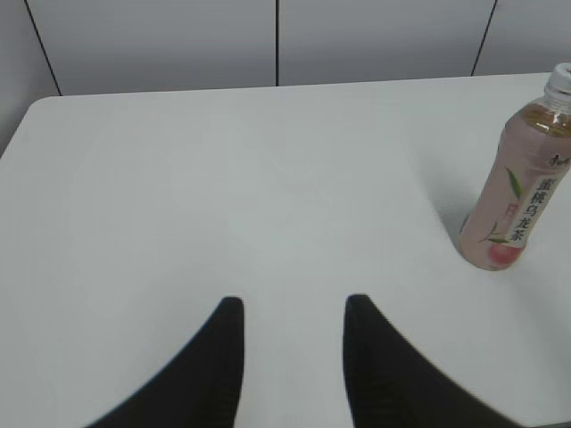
What's the depth to the bottle near (516,187) (centimetres)? Just the number.
39.7

How far is the cap near (560,82) from me, looking through this camera (centimetres)? Just the number.
34.7

Which of the point at (262,289) and the point at (211,95) is at the front, depth-wise?
point at (262,289)

